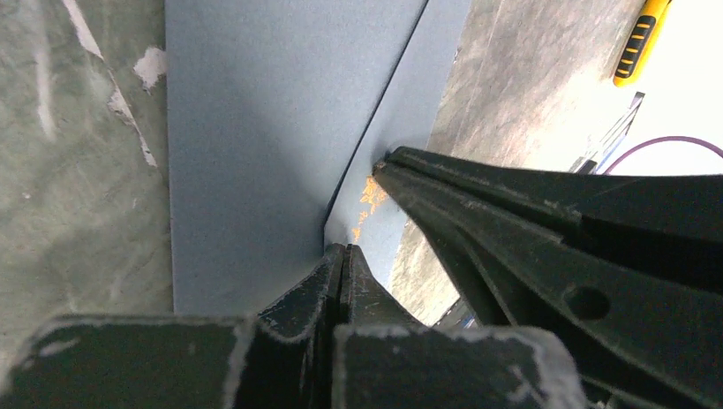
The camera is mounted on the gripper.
Along the camera's viewing axis, the surface at (276, 262) is 0.13 m out.
The depth at the surface at (132, 278) is 0.09 m.
The distance from the surface at (184, 78) to the surface at (322, 306) is 0.06 m.
Measured from the camera, the surface at (432, 132) is 0.17 m away.
The z-distance from the camera to the surface at (160, 241) is 0.09 m.
The real-world distance between the surface at (432, 132) and the surface at (160, 241) is approximately 0.12 m.
